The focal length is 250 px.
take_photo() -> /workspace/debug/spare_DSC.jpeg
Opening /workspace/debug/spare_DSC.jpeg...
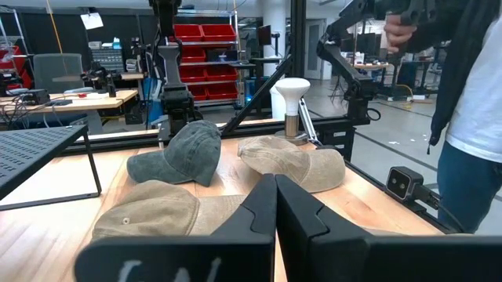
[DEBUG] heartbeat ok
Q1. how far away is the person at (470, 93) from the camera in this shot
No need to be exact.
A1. 0.7 m

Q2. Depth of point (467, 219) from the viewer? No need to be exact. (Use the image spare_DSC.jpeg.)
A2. 0.8 m

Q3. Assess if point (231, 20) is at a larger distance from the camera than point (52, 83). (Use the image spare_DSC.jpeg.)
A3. yes

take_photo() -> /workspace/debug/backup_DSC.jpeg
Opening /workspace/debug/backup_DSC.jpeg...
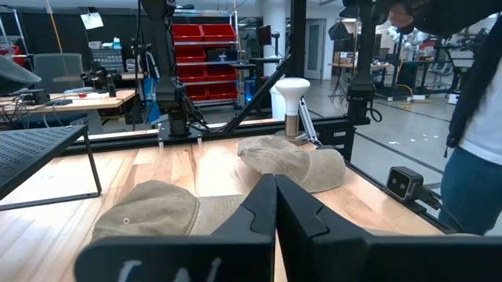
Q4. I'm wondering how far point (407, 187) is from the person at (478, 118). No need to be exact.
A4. 0.4 m

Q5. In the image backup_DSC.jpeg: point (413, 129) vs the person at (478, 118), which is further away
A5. point (413, 129)

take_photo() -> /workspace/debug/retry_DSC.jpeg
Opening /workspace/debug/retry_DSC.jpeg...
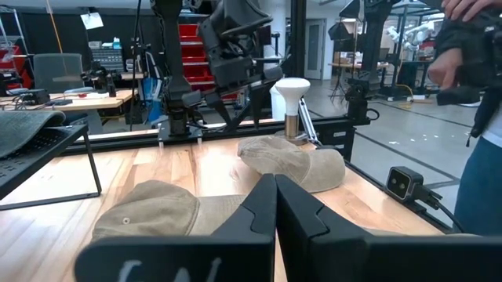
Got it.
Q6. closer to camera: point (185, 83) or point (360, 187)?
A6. point (360, 187)

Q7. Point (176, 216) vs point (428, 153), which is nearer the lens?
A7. point (176, 216)

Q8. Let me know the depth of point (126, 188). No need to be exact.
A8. 0.5 m

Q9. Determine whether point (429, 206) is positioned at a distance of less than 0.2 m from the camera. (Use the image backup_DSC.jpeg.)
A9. no

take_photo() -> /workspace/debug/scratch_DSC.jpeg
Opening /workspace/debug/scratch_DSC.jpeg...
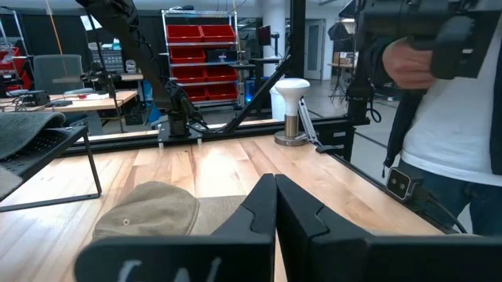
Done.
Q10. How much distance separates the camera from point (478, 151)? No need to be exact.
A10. 0.5 m

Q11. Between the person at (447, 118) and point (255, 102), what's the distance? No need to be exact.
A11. 0.5 m

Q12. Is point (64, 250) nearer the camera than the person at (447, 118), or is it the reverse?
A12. point (64, 250)

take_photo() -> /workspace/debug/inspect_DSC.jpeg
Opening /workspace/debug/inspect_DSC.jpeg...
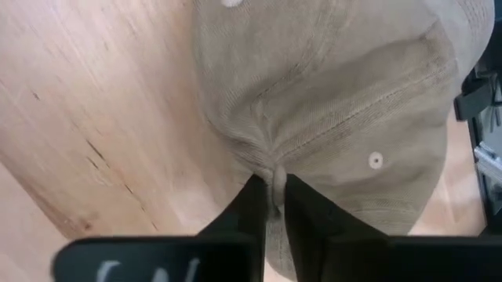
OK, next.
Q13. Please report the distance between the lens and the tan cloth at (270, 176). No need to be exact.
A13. 0.1 m

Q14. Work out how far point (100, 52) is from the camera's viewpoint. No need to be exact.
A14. 0.1 m

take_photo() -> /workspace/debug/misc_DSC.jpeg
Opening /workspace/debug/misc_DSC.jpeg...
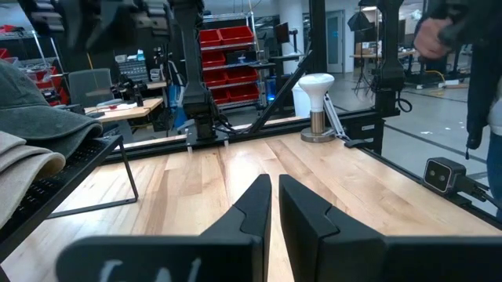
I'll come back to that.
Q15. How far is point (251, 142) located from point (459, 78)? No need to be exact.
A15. 5.3 m

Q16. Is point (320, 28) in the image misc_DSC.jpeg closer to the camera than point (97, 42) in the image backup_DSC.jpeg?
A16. yes

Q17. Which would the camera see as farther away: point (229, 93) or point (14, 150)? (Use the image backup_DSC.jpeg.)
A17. point (229, 93)

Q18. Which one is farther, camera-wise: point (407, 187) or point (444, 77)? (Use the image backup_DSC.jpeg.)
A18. point (444, 77)

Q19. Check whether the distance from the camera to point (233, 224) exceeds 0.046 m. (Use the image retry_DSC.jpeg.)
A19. yes

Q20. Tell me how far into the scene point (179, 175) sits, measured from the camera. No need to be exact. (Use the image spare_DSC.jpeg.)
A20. 0.5 m

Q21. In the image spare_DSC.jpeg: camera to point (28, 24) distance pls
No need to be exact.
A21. 4.0 m

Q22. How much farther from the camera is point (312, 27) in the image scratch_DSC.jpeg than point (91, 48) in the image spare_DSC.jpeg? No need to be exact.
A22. 0.7 m

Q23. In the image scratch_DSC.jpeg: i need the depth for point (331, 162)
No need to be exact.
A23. 0.6 m

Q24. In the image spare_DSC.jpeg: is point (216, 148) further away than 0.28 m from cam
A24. yes

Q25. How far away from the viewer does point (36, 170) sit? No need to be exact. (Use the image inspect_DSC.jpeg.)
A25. 0.1 m

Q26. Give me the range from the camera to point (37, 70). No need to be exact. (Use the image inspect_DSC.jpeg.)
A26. 0.1 m

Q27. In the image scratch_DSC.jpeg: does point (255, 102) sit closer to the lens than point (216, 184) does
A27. no

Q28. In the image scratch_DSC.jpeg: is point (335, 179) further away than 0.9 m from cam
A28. no

